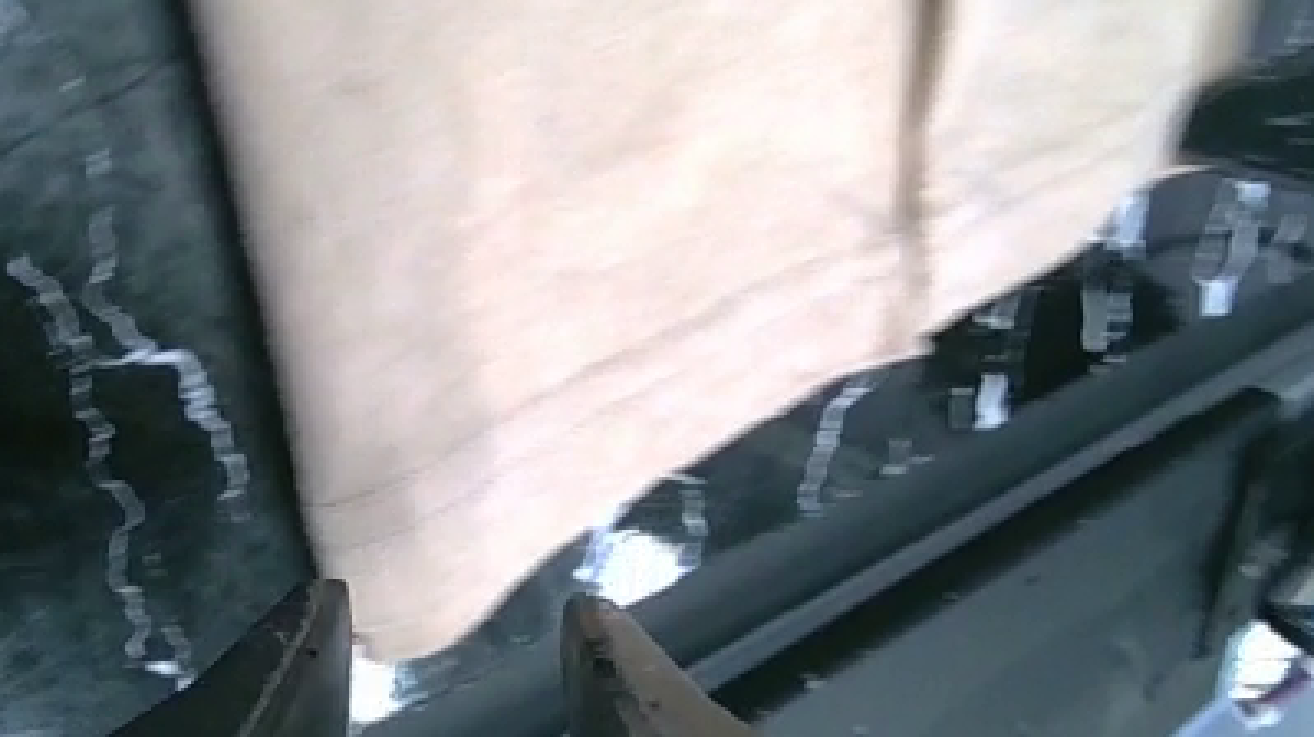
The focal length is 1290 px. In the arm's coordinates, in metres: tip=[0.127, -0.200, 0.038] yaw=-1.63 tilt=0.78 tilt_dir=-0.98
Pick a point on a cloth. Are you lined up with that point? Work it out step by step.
Cloth: at (683, 21)
Where the gripper would land if lowered vertically: (338, 544)
Offset right in the picture ≈ 0.058 m
Offset up in the picture ≈ 0.063 m
Picture right, in the arm's axes = (cos(yaw), sin(yaw)) = (cos(-1.63), sin(-1.63)) = (-0.059, -0.998)
Picture up, in the arm's axes = (-sin(yaw), cos(yaw)) = (0.998, -0.059)
Move = offset right × picture right + offset up × picture up = 0.058 × (-0.059, -0.998) + 0.063 × (0.998, -0.059) = (0.059, -0.062) m
New position = tip + move = (0.127, -0.200) + (0.059, -0.062) = (0.186, -0.262) m
Distance to move = √(0.059² + (-0.062)²) = 0.086 m
Lined up (within 0.02 m)? 0.086 ≥ 0.02, so no
